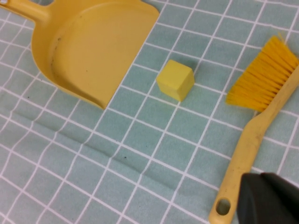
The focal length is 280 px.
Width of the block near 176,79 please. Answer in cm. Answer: 4.7 cm
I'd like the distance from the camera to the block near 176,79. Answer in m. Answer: 0.352 m
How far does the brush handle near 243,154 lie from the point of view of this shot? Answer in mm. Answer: 315 mm
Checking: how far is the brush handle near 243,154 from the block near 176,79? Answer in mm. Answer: 119 mm
